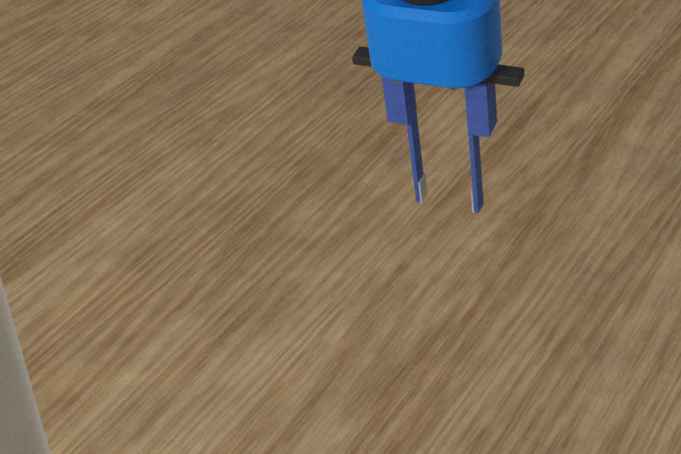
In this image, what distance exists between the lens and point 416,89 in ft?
4.248

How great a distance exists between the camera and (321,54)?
1383mm

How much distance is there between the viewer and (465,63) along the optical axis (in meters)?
0.675

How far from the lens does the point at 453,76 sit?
2.236 ft

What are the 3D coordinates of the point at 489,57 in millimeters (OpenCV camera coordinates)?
(82, -93, 681)

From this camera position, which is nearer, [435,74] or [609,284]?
[435,74]

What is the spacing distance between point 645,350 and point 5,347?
708 mm

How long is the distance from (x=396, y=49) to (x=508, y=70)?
2.59 inches

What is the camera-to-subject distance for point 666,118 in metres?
1.206

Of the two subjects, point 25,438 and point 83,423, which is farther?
point 83,423

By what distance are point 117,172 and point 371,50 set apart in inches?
21.22

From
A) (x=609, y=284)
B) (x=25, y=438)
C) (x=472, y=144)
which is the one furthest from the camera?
(x=609, y=284)

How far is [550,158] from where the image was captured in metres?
1.154

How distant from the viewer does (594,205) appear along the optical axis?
1080mm

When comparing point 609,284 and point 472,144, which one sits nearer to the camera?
point 472,144

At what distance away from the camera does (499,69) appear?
70.0cm

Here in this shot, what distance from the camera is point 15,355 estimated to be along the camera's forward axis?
0.915ft

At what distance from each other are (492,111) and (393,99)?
0.059m

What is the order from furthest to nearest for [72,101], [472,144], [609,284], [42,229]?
[72,101]
[42,229]
[609,284]
[472,144]

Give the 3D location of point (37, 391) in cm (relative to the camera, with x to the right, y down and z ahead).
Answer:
(-22.3, 12.1, 91.1)

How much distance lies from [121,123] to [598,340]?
0.575 m

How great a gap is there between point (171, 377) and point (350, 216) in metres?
0.250

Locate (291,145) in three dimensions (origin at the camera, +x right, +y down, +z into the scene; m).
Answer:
(-0.047, -0.079, 1.207)
